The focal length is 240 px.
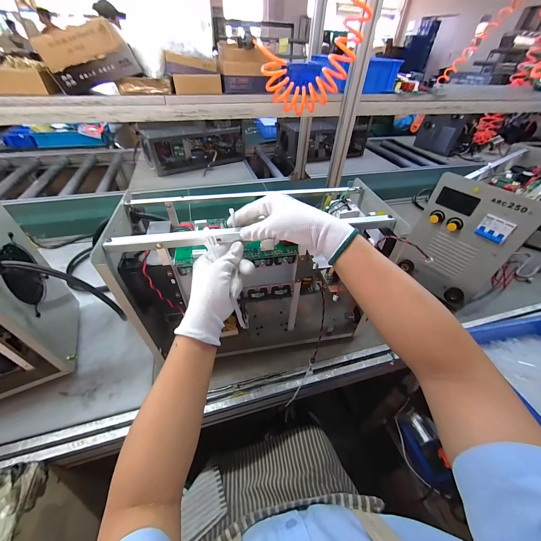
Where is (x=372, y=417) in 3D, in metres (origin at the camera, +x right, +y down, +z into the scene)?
(0.373, 0.537, 0.867)

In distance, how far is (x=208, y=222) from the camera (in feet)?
1.48

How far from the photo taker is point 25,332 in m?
0.40

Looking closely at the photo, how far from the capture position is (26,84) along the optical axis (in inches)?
23.65

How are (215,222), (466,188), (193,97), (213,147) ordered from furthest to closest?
(213,147) > (193,97) > (466,188) > (215,222)

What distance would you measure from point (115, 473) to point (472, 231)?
742mm

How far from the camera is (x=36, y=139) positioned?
149.4cm

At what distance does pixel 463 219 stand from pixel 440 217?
47 millimetres

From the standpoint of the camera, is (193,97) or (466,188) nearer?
(466,188)

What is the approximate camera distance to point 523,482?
0.17m

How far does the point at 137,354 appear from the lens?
1.792 feet

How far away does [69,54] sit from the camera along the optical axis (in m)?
0.57

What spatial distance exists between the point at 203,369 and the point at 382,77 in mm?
1017

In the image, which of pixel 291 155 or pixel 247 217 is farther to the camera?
pixel 291 155

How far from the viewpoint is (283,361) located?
0.53m

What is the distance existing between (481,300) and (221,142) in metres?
1.44

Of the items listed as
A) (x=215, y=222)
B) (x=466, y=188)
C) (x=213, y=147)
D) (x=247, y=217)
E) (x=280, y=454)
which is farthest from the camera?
(x=213, y=147)

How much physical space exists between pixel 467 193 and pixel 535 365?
0.38m

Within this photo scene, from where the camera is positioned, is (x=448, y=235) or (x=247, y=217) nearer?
(x=247, y=217)

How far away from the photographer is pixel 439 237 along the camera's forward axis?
1.973 ft

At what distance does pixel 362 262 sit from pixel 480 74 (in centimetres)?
203.7

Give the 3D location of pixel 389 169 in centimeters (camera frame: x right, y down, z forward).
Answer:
(75.5, -64.0, 151.2)

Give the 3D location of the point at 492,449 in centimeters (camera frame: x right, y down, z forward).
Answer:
(18.1, 14.6, 19.5)
